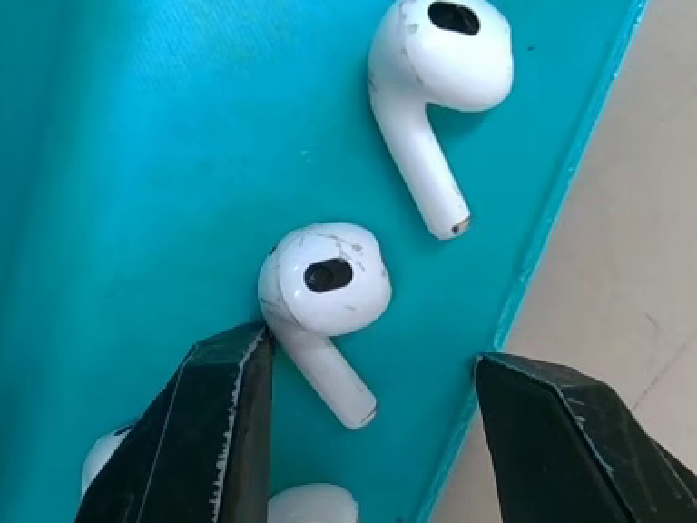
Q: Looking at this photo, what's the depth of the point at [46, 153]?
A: The camera is 9.9cm from the point at [46, 153].
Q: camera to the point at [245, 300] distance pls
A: The depth is 10.6cm.
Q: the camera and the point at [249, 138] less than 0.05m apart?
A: No
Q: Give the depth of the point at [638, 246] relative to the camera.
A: Depth: 11.7cm.
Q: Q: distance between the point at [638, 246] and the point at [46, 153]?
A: They're about 9.1cm apart.
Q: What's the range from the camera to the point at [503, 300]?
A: Around 11.1cm.
